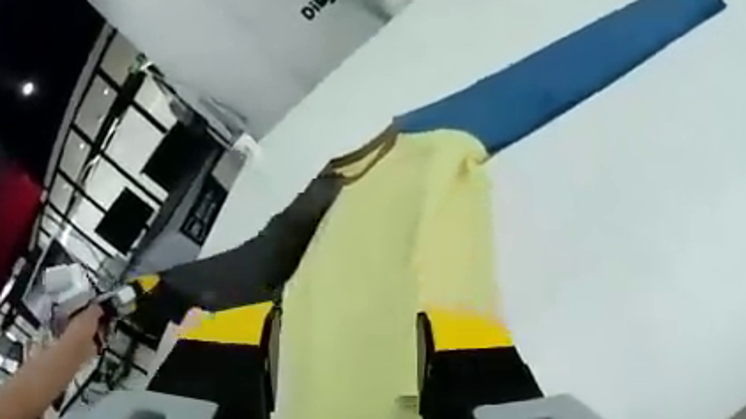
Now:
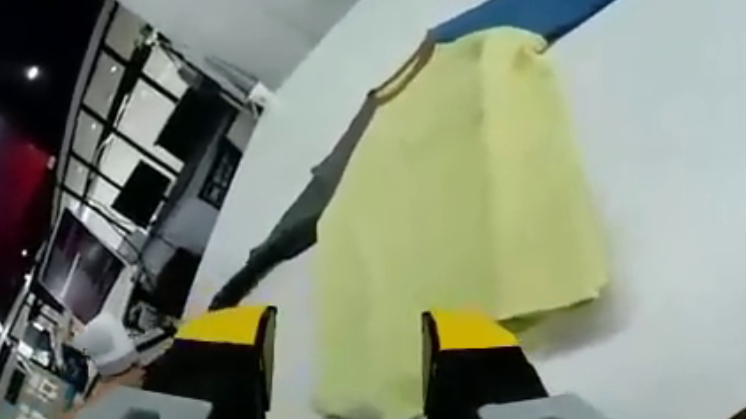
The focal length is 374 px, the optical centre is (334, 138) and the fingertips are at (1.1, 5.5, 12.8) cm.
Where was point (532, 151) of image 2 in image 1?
[460, 260]
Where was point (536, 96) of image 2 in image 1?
[470, 208]
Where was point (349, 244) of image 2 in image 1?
[306, 306]
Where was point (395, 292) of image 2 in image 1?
[339, 352]
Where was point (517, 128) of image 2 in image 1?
[445, 236]
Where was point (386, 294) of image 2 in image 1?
[332, 352]
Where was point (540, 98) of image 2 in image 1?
[473, 210]
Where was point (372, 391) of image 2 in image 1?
out of view
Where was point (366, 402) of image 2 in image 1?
out of view
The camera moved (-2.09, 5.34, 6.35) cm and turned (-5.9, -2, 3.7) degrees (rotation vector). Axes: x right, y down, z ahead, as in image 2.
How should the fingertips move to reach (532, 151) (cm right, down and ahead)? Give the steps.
In image 1: (460, 260)
Lens distortion: too large to triangulate
Estimated depth: about 22.7 cm
Right of the camera: about 13.4 cm
Down from the camera: about 0.9 cm
Offset = (right, down, depth) - fingertips = (13.4, 0.9, 22.7) - (1.1, 5.5, 12.8) = (12.3, -4.6, 9.9) cm
Between the fingers? no
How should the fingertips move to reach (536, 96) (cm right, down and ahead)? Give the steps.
In image 1: (470, 208)
Lens distortion: too large to triangulate
Estimated depth: about 25.5 cm
Right of the camera: about 15.4 cm
Down from the camera: about -3.2 cm
Offset = (right, down, depth) - fingertips = (15.4, -3.2, 25.5) - (1.1, 5.5, 12.8) = (14.3, -8.7, 12.7) cm
Between the fingers? no
